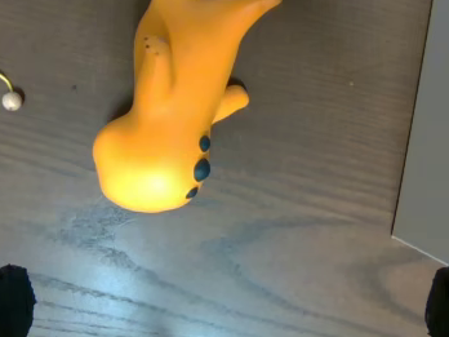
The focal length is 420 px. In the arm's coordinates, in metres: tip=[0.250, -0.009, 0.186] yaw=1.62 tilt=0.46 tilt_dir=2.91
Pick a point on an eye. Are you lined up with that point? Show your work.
Eye: at (201, 167)
Going straight down, the gripper lands at: (186, 197)
Error right in the picture ≈ 0.009 m
Error up in the picture ≈ 0.018 m
Picture right, in the arm's axes = (cos(yaw), sin(yaw)) = (cos(1.62), sin(1.62)) = (-0.049, 0.999)
Picture up, in the arm's axes = (-sin(yaw), cos(yaw)) = (-0.999, -0.049)
Move = error right × picture right + error up × picture up = 0.009 × (-0.049, 0.999) + 0.018 × (-0.999, -0.049) = (-0.018, 0.008) m
Target = tip + move = (0.250, -0.009) + (-0.018, 0.008) = (0.232, -0.001) m
Distance to move = √((-0.018)² + 0.008²) = 0.01970 m
Lined up (within 0.02 m)? 0.01970 < 0.02, so yes
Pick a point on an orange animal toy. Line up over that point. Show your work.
Orange animal toy: at (152, 142)
Going straight down, the gripper lands at: (186, 197)
Error right in the picture ≈ -0.019 m
Error up in the picture ≈ 0.031 m
Picture right, in the arm's axes = (cos(yaw), sin(yaw)) = (cos(1.62), sin(1.62)) = (-0.049, 0.999)
Picture up, in the arm's axes = (-sin(yaw), cos(yaw)) = (-0.999, -0.049)
Move = error right × picture right + error up × picture up = -0.019 × (-0.049, 0.999) + 0.031 × (-0.999, -0.049) = (-0.030, -0.020) m
Target = tip + move = (0.250, -0.009) + (-0.030, -0.020) = (0.220, -0.029) m
Distance to move = √((-0.030)² + (-0.020)²) = 0.036 m
Lined up already (within 0.02 m)? 0.036 ≥ 0.02, so no
